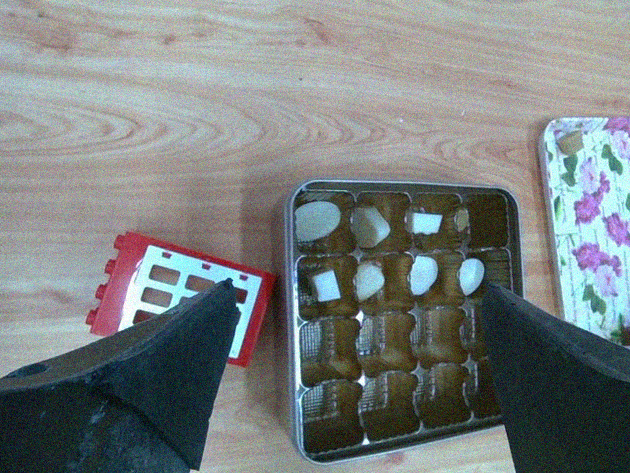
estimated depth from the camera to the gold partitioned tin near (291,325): 27.1 cm.
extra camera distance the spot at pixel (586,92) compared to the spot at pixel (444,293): 8.5 cm.
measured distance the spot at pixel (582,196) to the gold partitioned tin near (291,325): 32.7 cm.
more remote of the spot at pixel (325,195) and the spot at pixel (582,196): The spot at pixel (582,196).
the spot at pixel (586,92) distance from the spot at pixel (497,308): 41.1 cm.
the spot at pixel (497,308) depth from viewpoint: 12.6 cm.
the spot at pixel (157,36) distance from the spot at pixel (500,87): 29.7 cm.
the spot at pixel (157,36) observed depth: 31.5 cm.
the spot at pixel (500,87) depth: 39.0 cm.
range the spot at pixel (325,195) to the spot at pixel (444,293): 12.7 cm.
